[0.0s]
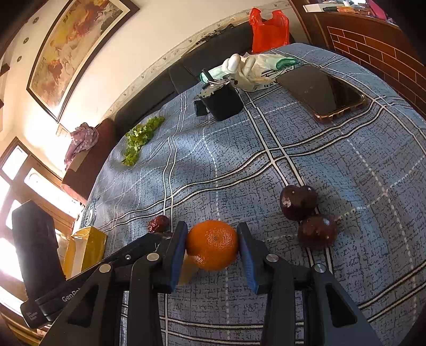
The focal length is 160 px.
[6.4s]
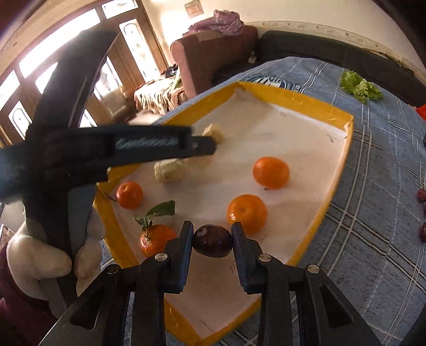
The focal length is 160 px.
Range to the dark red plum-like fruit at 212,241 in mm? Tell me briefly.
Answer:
105 millimetres, roughly.
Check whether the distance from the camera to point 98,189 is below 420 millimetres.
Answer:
yes
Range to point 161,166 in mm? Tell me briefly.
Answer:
Looks like 187 millimetres.
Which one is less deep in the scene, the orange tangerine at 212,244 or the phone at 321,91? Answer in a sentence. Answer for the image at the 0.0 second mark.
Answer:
Pretty sure it's the orange tangerine.
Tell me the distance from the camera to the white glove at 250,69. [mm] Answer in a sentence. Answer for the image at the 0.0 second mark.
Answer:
It's about 218 millimetres away.
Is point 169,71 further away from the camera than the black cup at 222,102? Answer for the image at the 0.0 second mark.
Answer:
yes
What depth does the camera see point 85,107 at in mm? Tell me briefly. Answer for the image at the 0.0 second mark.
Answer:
About 1422 millimetres from the camera.
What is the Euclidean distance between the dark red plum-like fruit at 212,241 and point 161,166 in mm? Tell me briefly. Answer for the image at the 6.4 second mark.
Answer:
Straight line: 118 millimetres.
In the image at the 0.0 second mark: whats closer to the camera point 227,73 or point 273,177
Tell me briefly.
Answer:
Looks like point 273,177.
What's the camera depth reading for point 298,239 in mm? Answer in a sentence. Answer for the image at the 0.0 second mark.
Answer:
It's roughly 96 millimetres from the lens.
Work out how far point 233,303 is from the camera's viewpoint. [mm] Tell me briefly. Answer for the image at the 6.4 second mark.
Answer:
Around 109 millimetres.
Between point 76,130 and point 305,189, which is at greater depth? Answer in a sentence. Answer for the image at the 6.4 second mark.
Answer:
I think point 305,189.
